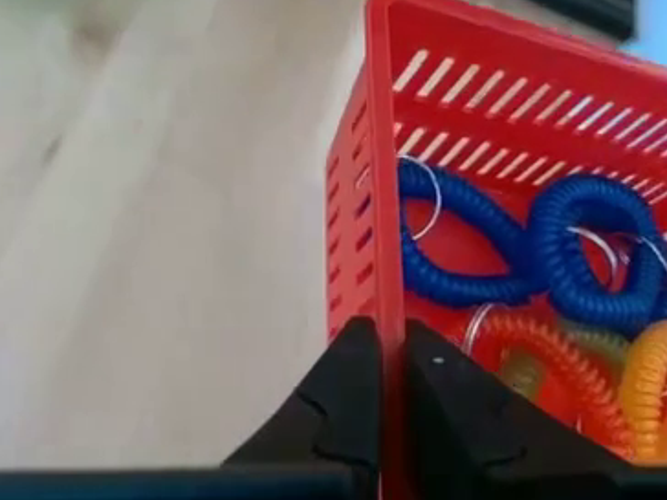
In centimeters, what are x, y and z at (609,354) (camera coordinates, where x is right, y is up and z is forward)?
(7.7, -2.9, 16.5)

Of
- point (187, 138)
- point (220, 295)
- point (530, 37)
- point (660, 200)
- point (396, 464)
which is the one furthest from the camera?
point (187, 138)

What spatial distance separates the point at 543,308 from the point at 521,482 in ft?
0.40

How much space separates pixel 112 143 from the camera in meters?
0.35

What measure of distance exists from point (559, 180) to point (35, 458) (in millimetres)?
256

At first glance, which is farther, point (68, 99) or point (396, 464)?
point (68, 99)

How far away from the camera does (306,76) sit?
1.332ft

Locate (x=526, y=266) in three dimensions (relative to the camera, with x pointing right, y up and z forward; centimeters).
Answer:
(5.5, -0.5, 16.8)

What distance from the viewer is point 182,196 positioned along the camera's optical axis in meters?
0.35

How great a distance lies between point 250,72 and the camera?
0.40m

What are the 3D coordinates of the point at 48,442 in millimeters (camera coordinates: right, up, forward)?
(-134, -90, 279)

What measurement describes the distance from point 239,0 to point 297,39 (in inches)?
1.95

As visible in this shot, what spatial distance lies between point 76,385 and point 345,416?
26.2 centimetres

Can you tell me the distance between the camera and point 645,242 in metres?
0.18

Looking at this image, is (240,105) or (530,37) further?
(240,105)

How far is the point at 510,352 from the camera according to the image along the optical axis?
0.16 meters

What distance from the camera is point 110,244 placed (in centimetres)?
32.3

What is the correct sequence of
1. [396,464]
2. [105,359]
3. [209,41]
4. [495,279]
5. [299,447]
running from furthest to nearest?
[209,41] → [105,359] → [495,279] → [396,464] → [299,447]

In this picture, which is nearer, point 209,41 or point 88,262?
point 88,262

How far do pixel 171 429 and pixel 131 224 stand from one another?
11.4 centimetres

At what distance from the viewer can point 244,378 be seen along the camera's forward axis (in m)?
0.32

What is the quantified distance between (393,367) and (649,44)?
1.209 feet

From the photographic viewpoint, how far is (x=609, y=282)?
0.18 meters
